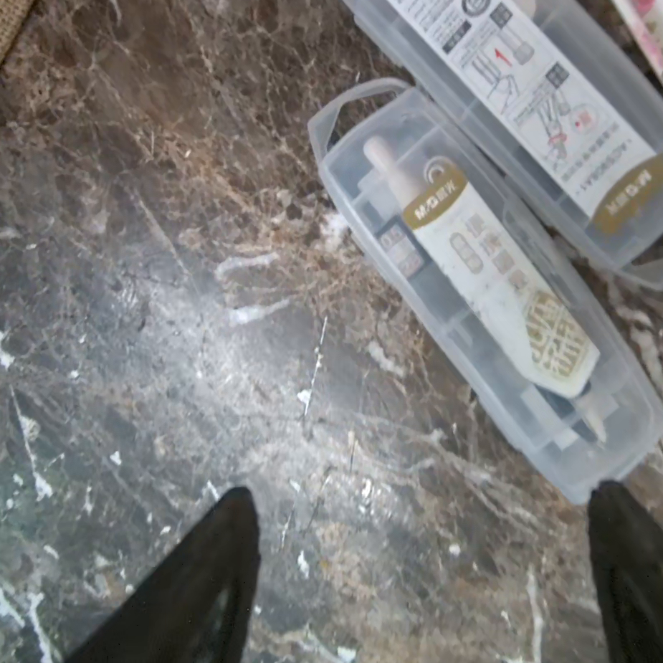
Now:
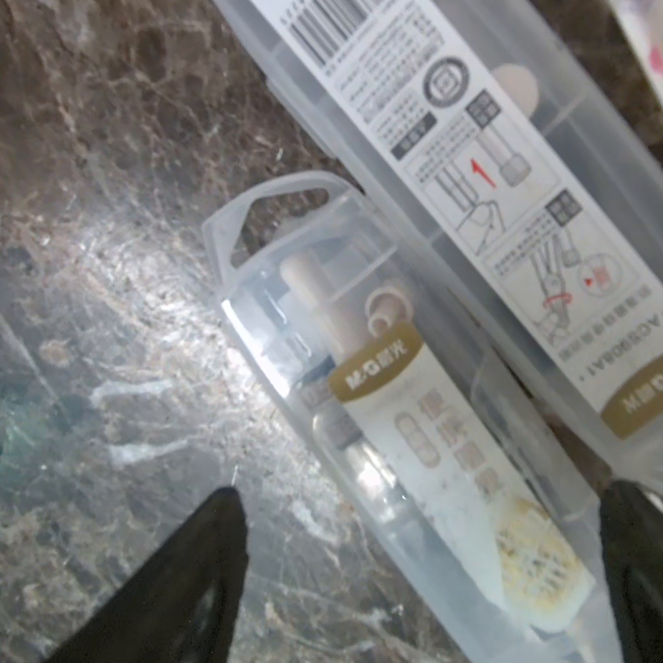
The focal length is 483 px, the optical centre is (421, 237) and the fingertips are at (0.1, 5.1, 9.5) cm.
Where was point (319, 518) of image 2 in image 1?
[389, 355]
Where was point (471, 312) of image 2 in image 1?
[497, 164]
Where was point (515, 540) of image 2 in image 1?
[539, 324]
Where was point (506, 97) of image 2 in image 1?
[515, 6]
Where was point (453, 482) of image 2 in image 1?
[493, 282]
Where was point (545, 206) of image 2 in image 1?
[545, 75]
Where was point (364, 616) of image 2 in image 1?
[426, 436]
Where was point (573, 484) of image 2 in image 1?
[579, 285]
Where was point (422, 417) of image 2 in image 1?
[469, 235]
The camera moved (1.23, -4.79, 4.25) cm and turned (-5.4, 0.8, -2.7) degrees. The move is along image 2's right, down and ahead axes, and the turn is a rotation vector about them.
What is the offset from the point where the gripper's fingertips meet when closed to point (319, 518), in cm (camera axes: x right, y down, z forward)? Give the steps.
In image 1: (389, 355)
Lens distortion: small
Without the rotation = (389, 355) rotated by (5.4, -0.8, 2.7) degrees = (378, 306)
Parallax in y = 306 − 518 = -212 px
Pixels from centre = 306 − 237 = 69 px
Depth = (focal length × move down − pixels from centre × move ahead) ÷ parallax = (483 × (-4.79) − 69 × 4.25) ÷ (-212) = (-2313.57 − 293.25) ÷ (-212) = -2606.82 ÷ (-212) = 12.3 cm
Right of the camera ≈ -2.6 cm
Down from the camera ≈ 6.7 cm
From the fingertips = (right, down, depth) − fingertips = (-2.6, 6.7, 12.3) − (0.1, 5.1, 9.5) = (-2.7, 1.6, 2.8) cm
Between the fingers? no
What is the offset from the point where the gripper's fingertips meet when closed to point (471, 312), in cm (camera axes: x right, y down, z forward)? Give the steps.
In image 1: (497, 164)
Lens distortion: small
Without the rotation = (497, 164) rotated by (5.4, -0.8, 2.7) degrees = (496, 120)
Parallax in y = 120 − 312 = -192 px
Pixels from centre = 120 − 237 = -117 px
Depth = (focal length × move down − pixels from centre × move ahead) ÷ parallax = (483 × (-4.79) − (-117) × 4.25) ÷ (-192) = (-2313.57 − (-497.25)) ÷ (-192) = -1816.32 ÷ (-192) = 9.5 cm
Right of the camera = (x − centre x) × depth ÷ focal length = (471 − 421) × 9.5 ÷ 483 = 1.0 cm
Down from the camera = (y − centre y) × depth ÷ focal length = (312 − 237) × 9.5 ÷ 483 = 1.5 cm
From the fingertips = (right, down, depth) − fingertips = (1.0, 1.5, 9.5) − (0.1, 5.1, 9.5) = (0.9, -3.6, 0.0) cm
Between the fingers? no
